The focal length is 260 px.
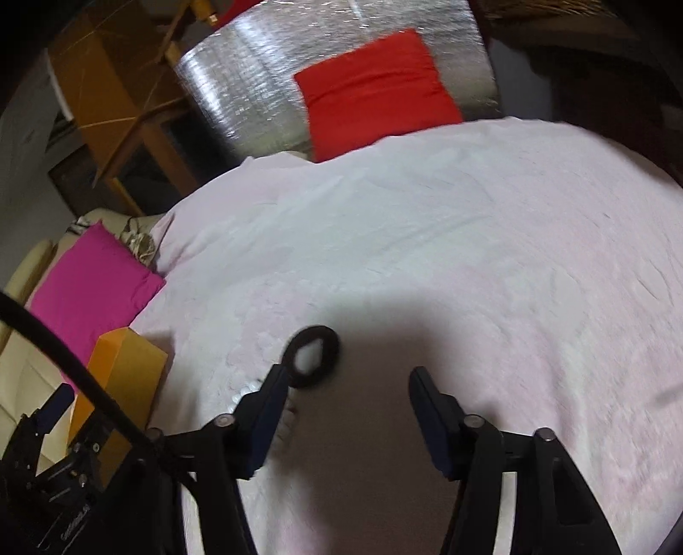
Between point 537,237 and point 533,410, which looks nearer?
point 533,410

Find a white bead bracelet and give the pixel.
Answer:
(251,389)

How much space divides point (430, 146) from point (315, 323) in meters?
0.346

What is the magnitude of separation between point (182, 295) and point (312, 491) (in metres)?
0.370

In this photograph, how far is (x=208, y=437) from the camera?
0.065 meters

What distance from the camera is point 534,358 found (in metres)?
0.117

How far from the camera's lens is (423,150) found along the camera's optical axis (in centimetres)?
34.9

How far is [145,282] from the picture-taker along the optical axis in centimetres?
47.1

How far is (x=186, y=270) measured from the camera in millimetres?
467

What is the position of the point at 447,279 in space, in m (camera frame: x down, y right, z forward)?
(-0.015, 0.072, 0.175)

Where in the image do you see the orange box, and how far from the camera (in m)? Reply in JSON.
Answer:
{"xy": [124, 358], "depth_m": 0.201}

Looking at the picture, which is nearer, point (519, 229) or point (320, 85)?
point (519, 229)

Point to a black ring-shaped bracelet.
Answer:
(316, 356)

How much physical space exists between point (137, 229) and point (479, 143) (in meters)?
0.964

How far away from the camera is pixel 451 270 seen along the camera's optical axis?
0.178m

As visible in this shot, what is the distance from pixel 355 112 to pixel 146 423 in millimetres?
751

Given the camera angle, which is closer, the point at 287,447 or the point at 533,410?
the point at 533,410

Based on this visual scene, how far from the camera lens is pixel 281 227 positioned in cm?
34.7

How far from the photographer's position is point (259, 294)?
0.853 ft

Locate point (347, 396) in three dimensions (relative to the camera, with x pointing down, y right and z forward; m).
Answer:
(0.058, 0.001, 0.151)
